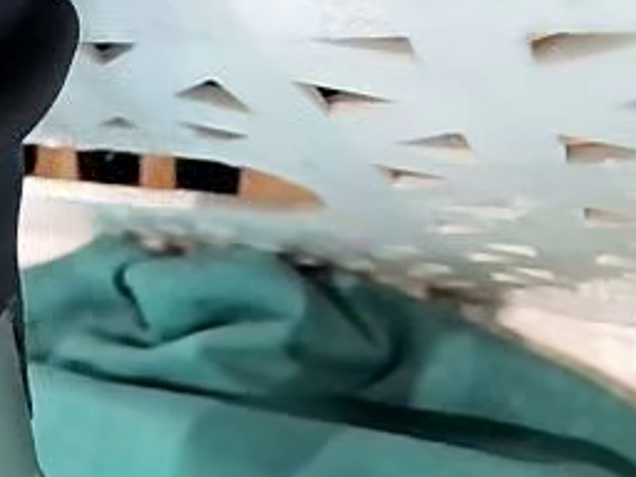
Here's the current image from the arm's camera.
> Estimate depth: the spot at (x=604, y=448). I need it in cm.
Roughly 18.5 centimetres.
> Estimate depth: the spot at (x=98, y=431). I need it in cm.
Roughly 18.3 centimetres.
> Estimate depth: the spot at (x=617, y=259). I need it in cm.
Roughly 14.6 centimetres.
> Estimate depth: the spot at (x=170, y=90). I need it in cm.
Roughly 9.7 centimetres.
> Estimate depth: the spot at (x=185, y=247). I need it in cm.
Roughly 20.5 centimetres.
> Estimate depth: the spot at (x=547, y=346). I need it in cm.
Roughly 20.5 centimetres.
